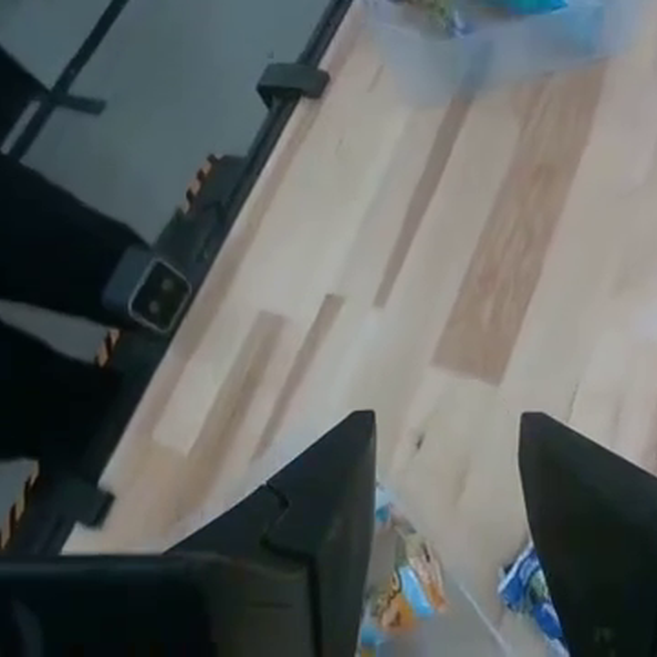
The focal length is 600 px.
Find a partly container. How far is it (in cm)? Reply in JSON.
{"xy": [510, 48], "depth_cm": 42.0}
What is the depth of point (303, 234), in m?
0.437
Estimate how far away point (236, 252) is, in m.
0.445
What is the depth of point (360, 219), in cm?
43.1
